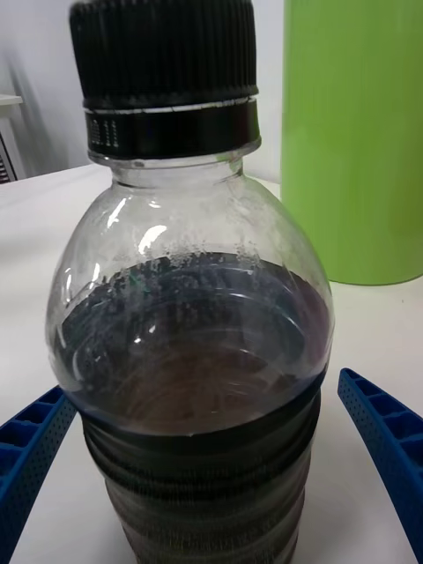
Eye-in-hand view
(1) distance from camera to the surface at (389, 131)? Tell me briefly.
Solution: Approximately 236mm.
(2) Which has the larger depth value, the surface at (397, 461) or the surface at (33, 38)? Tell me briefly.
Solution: The surface at (33, 38) lies farther out.
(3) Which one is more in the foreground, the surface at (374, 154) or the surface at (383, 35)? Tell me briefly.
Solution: I'd say the surface at (383, 35).
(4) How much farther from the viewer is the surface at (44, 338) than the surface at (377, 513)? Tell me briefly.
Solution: by 120mm
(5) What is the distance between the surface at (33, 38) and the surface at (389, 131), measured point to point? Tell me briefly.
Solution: approx 1407mm
